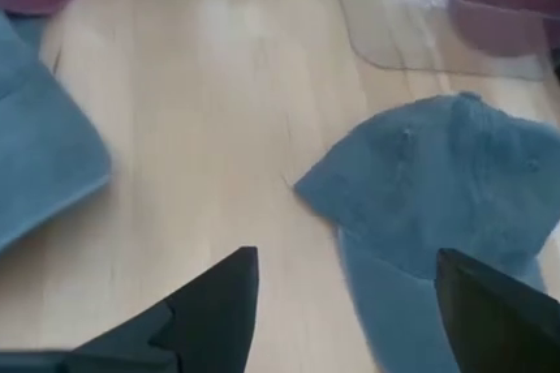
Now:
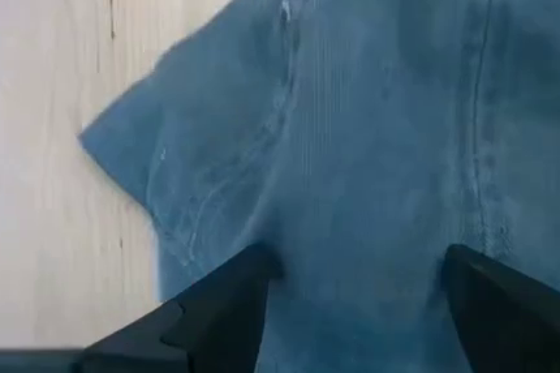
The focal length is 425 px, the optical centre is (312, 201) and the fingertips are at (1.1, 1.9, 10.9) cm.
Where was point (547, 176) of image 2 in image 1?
[509, 191]
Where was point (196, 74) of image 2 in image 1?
[353, 158]
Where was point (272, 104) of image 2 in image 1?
[397, 169]
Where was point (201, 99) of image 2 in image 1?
[359, 168]
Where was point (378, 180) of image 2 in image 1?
[445, 196]
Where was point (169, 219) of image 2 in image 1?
[351, 220]
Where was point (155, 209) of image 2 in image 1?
[340, 218]
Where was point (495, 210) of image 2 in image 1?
[496, 207]
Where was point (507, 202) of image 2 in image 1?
[499, 204]
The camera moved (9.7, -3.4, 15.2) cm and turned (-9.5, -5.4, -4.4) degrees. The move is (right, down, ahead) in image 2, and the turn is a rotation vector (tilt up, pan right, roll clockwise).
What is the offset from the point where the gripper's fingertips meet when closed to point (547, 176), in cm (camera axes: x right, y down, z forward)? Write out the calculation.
Match in image 1: (509, 191)
Lens distortion: small
Corrected for the turn = (509, 191) rotated by (9.5, 5.4, 4.4) degrees = (567, 135)
Parallax in y = 135 - 176 = -41 px
Pixels from centre = 135 - 201 = -66 px
Depth = (focal length * move down - pixels from centre * move ahead) / parallax = (425 * (-3.4) - (-66) * 15.2) / (-41) = (-1445 - (-1003.2)) / (-41) = -441.8 / (-41) = 10.8 cm
Right of the camera = (x - centre x) * depth / focal length = (547 - 312) * 10.8 / 425 = 6.0 cm
Down from the camera = (y - centre y) * depth / focal length = (176 - 201) * 10.8 / 425 = -0.6 cm
From the fingertips = (right, down, depth) - fingertips = (6.0, -0.6, 10.8) - (1.1, 1.9, 10.9) = (4.9, -2.5, -0.1) cm
Between the fingers? no
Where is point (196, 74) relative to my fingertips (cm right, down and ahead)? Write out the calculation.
Match in image 1: (353, 158)
Lens distortion: small
Corrected for the turn = (353, 158) rotated by (9.5, 5.4, 4.4) degrees = (402, 89)
Parallax in x = 402 - 196 = 206 px
Pixels from centre = 402 - 312 = 90 px
Depth = (focal length * move right - pixels from centre * move ahead) / parallax = (425 * 9.7 - 90 * 15.2) / 206 = (4122.5 - 1368) / 206 = 2754.5 / 206 = 13.4 cm
Right of the camera = (x - centre x) * depth / focal length = (196 - 312) * 13.4 / 425 = -3.7 cm
Down from the camera = (y - centre y) * depth / focal length = (74 - 201) * 13.4 / 425 = -4.0 cm
From the fingertips = (right, down, depth) - fingertips = (-3.7, -4.0, 13.4) - (1.1, 1.9, 10.9) = (-4.8, -5.9, 2.5) cm
Between the fingers? no
